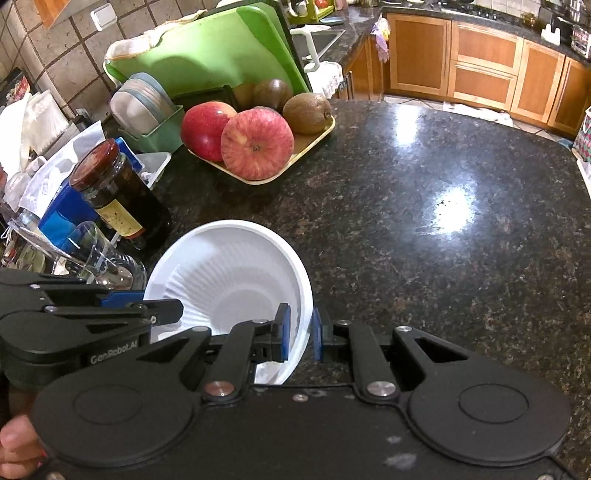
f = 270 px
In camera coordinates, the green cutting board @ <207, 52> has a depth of 35.3 cm.
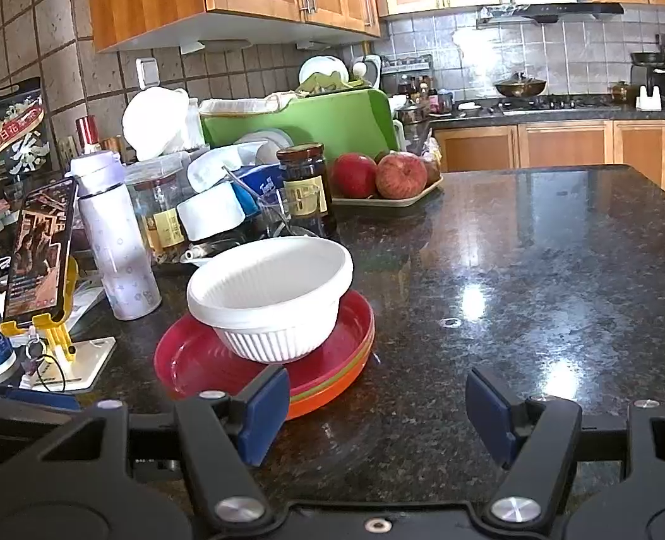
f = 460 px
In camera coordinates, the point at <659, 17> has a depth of 232.1 cm.
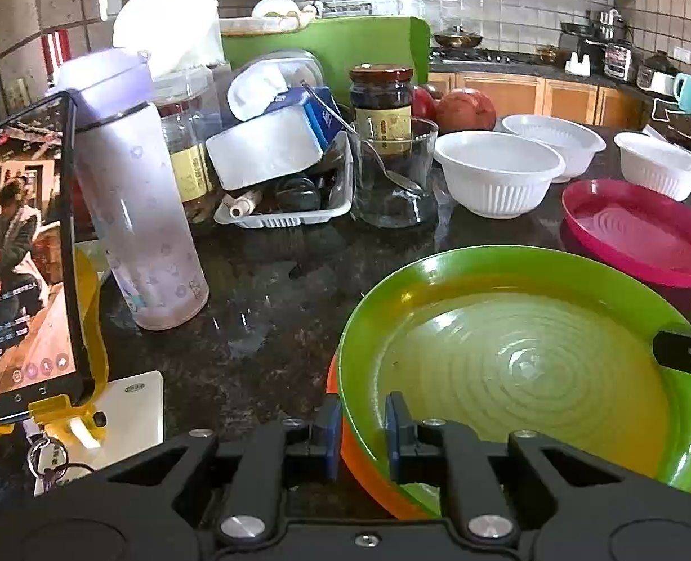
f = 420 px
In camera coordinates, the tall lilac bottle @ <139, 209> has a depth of 23.8 cm.
